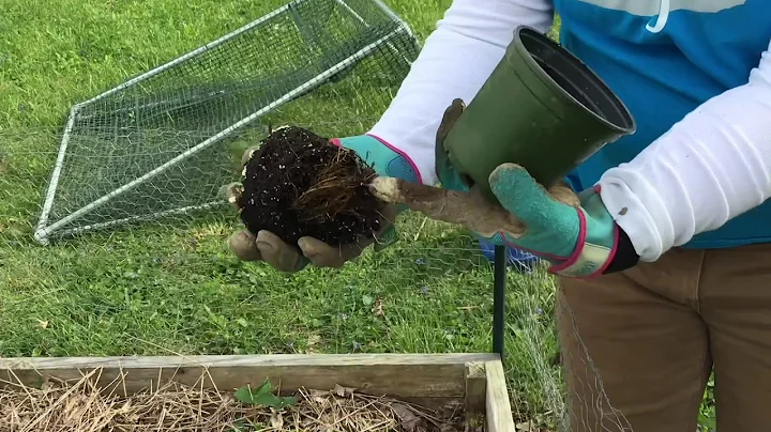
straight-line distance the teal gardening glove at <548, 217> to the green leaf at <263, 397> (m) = 0.7
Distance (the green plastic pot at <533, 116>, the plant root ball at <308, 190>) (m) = 0.3
